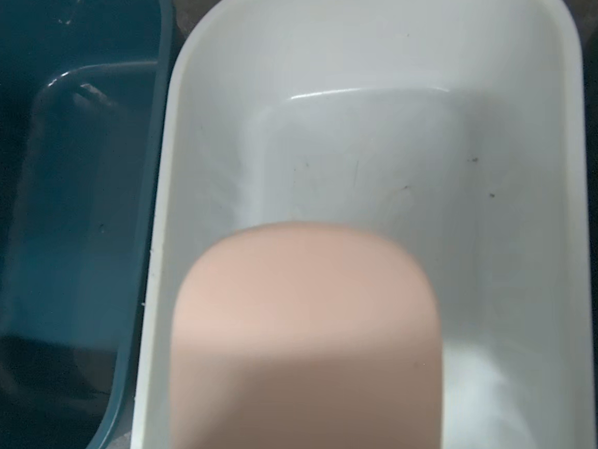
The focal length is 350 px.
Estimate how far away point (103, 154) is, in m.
0.231
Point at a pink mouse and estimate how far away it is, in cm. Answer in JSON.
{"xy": [309, 375], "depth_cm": 6.6}
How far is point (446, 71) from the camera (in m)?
0.163
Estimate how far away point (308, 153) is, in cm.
19.9
